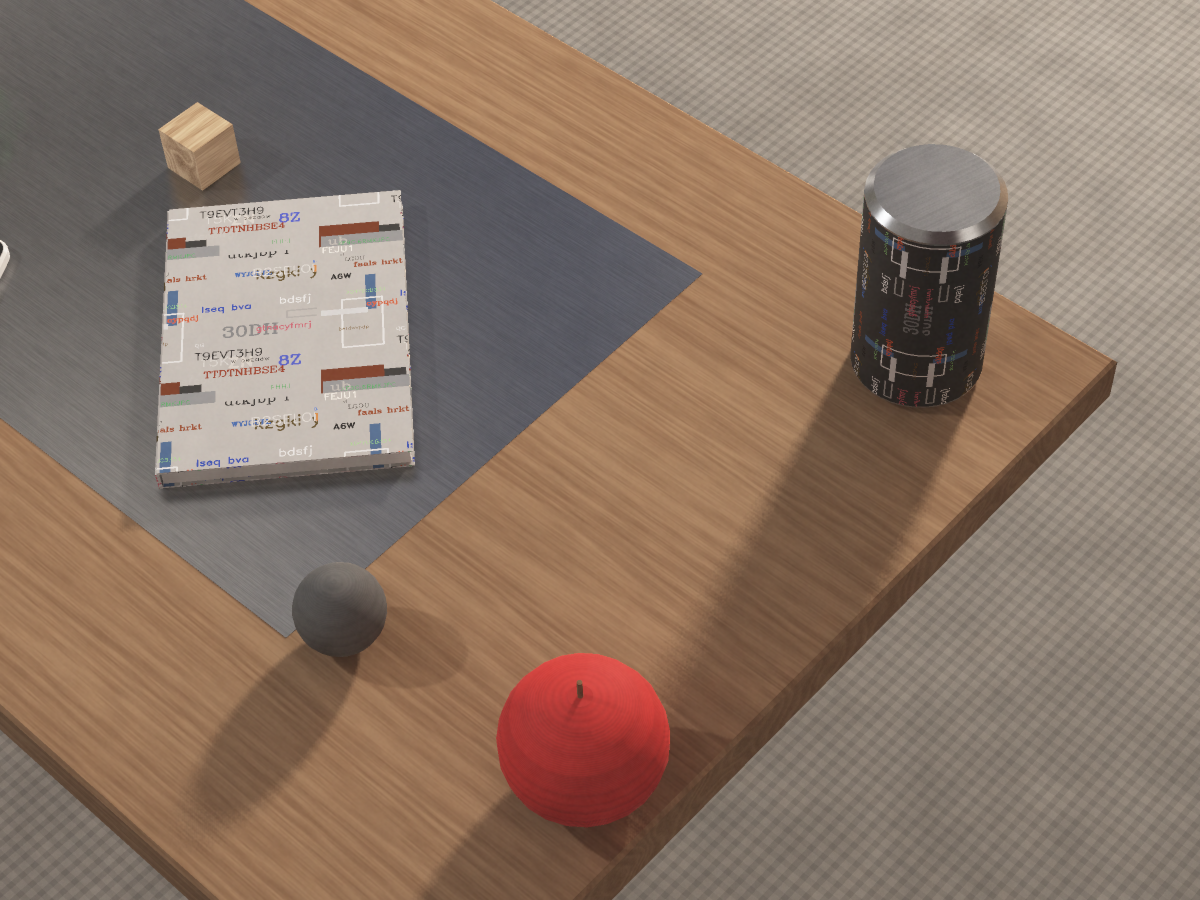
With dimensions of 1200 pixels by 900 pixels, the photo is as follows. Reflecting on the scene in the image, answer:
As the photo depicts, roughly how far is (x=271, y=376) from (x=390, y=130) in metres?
0.198

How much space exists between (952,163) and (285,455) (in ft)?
1.139

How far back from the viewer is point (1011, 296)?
2.181 meters

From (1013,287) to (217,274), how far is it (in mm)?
1197

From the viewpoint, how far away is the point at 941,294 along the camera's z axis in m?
1.034

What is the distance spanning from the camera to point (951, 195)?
3.354 ft

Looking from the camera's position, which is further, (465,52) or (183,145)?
(465,52)

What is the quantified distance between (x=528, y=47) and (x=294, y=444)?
1.058ft

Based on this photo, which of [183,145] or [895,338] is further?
[183,145]

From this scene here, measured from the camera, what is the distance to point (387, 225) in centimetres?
117.7

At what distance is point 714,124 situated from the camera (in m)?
2.351

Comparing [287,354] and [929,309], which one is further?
[287,354]

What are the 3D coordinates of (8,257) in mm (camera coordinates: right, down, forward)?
(-314, -102, 1183)

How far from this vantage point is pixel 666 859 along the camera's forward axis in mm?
1799

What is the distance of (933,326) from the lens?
3.446 ft

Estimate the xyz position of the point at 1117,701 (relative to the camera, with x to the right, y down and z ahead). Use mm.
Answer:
(437, 212, 1881)

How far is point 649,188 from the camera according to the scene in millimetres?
1206
